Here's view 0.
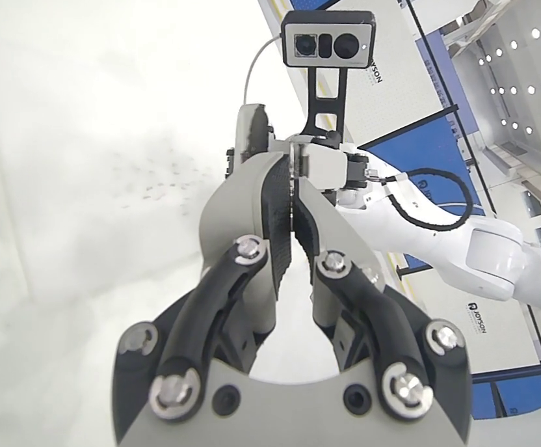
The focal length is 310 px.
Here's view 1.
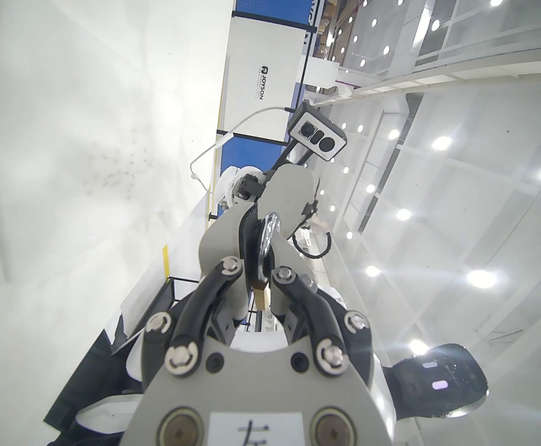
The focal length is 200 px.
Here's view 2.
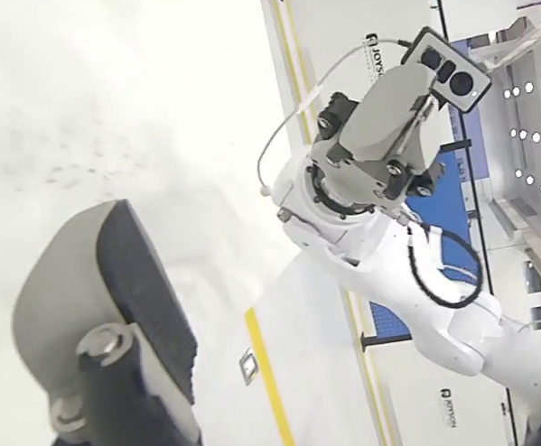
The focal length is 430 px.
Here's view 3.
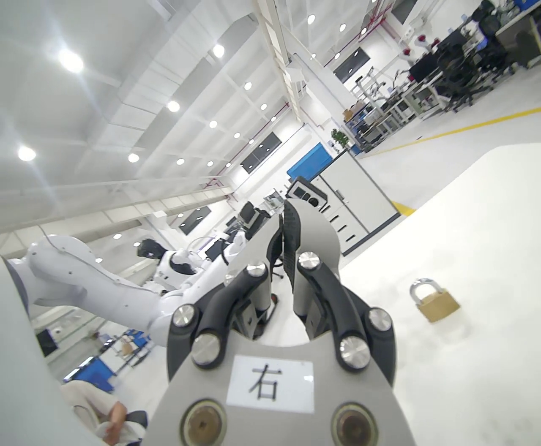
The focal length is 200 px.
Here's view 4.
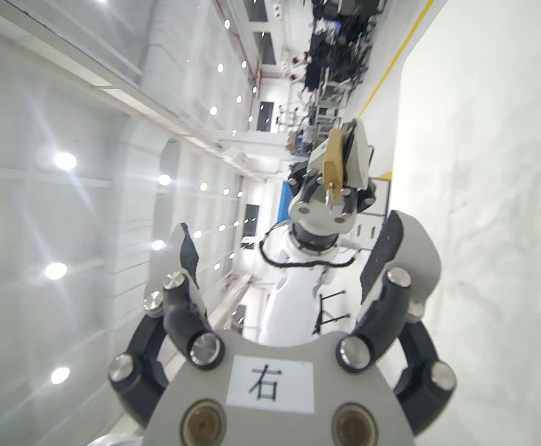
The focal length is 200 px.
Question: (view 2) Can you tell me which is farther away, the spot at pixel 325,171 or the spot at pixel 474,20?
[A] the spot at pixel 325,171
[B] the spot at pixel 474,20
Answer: [B] the spot at pixel 474,20

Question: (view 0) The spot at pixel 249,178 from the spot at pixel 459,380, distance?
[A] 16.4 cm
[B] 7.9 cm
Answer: [B] 7.9 cm

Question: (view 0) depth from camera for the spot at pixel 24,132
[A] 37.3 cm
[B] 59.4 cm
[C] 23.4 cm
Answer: [C] 23.4 cm

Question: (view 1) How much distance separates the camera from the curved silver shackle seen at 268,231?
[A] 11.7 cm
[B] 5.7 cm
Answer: [A] 11.7 cm

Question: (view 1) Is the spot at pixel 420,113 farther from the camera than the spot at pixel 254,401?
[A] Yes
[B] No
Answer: [A] Yes

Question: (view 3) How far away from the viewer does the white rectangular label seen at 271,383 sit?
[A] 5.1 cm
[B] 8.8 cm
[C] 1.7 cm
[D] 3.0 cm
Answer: [A] 5.1 cm

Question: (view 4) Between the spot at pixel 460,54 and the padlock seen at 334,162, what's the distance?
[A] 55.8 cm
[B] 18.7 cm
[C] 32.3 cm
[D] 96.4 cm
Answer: [C] 32.3 cm

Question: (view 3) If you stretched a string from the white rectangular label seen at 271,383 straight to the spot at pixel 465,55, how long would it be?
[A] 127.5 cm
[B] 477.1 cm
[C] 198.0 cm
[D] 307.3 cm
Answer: [B] 477.1 cm

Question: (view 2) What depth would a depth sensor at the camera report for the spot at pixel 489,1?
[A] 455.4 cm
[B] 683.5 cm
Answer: [A] 455.4 cm

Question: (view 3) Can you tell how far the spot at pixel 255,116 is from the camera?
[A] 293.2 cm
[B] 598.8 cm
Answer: [B] 598.8 cm

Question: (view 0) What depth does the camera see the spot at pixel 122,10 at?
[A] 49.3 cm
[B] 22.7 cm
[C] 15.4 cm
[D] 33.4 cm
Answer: [D] 33.4 cm

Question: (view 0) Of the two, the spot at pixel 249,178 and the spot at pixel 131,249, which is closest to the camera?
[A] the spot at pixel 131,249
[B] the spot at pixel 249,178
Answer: [B] the spot at pixel 249,178

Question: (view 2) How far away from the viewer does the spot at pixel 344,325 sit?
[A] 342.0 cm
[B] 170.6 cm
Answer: [A] 342.0 cm

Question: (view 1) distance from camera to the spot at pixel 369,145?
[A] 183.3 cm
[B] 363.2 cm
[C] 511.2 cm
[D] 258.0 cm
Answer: [C] 511.2 cm

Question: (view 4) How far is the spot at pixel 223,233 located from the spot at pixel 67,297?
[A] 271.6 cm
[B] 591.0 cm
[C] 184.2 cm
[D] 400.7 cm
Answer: [D] 400.7 cm

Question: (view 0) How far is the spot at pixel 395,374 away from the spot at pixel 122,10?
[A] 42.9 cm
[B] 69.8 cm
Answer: [A] 42.9 cm

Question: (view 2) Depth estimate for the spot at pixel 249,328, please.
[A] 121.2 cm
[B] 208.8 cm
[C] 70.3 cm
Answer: [B] 208.8 cm

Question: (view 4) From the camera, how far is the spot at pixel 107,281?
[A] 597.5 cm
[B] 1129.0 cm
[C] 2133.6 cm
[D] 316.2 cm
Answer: [D] 316.2 cm

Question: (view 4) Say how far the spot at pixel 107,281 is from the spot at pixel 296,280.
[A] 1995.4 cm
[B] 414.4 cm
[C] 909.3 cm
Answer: [B] 414.4 cm

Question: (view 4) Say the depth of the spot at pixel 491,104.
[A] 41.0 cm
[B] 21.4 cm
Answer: [B] 21.4 cm

